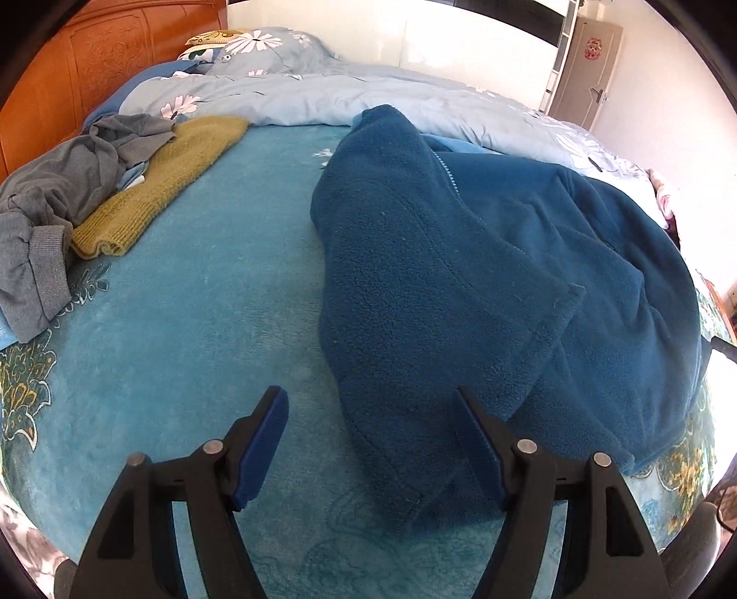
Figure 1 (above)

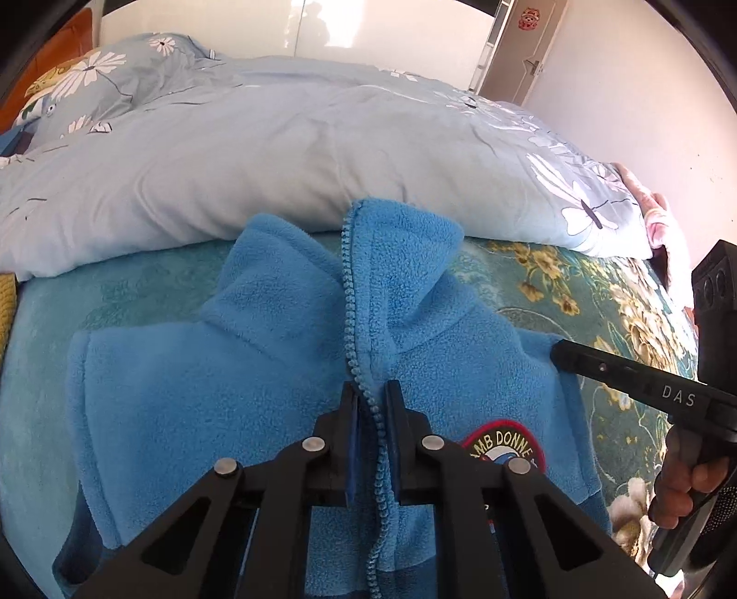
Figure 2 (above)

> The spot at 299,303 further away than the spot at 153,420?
Yes
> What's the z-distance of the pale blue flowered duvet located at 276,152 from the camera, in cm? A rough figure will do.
21 centimeters
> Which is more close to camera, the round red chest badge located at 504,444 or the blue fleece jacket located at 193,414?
The blue fleece jacket
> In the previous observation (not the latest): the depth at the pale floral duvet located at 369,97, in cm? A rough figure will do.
41 centimeters
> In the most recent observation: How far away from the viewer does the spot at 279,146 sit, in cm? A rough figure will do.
21 centimeters
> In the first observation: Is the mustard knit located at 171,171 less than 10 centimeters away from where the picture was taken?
No
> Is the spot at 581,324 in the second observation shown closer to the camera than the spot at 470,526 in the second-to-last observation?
No
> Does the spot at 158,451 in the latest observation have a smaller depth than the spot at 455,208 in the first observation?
Yes
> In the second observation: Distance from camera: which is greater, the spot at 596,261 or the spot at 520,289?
The spot at 596,261
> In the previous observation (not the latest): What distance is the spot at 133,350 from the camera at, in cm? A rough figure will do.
16 centimeters
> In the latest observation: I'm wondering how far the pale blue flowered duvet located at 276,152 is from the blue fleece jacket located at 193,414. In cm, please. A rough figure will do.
22 centimeters
